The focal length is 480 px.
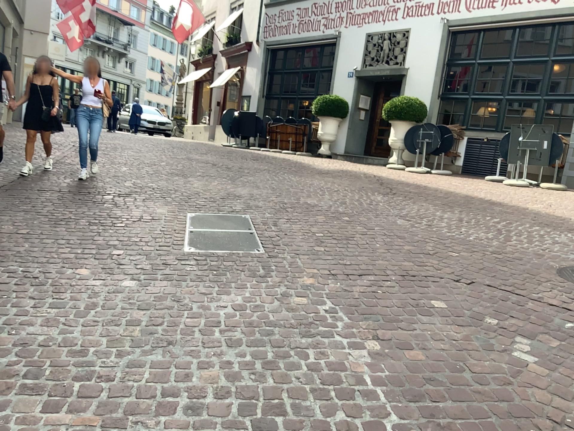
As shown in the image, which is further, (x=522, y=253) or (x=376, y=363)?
(x=522, y=253)

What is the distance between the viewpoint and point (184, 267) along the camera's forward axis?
3486 millimetres

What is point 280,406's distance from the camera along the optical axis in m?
1.99

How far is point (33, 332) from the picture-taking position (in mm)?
2432

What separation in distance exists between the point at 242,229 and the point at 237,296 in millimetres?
1615

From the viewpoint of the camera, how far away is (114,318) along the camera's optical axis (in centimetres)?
263

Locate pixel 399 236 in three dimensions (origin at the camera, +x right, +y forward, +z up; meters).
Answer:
(1.19, 4.86, -0.20)

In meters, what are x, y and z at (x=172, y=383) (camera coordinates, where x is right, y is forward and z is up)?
(-0.48, 2.09, -0.73)

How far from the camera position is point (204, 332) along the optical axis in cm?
256

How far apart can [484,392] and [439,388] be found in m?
0.21

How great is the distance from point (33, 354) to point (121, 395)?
1.83 feet

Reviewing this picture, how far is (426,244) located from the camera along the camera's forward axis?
15.2 ft

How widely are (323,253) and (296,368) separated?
1.87 metres

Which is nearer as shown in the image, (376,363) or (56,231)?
(376,363)

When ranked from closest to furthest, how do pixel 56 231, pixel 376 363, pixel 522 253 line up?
pixel 376 363 < pixel 56 231 < pixel 522 253

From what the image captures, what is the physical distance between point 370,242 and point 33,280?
2.85 meters

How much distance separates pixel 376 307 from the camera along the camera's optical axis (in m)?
3.08

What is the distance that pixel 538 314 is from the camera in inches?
125

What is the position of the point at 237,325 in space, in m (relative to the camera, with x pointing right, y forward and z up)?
(-0.25, 2.66, -0.61)

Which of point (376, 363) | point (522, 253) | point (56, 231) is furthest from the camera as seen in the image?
point (522, 253)

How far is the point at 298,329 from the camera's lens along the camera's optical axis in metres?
2.68

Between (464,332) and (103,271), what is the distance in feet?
7.78
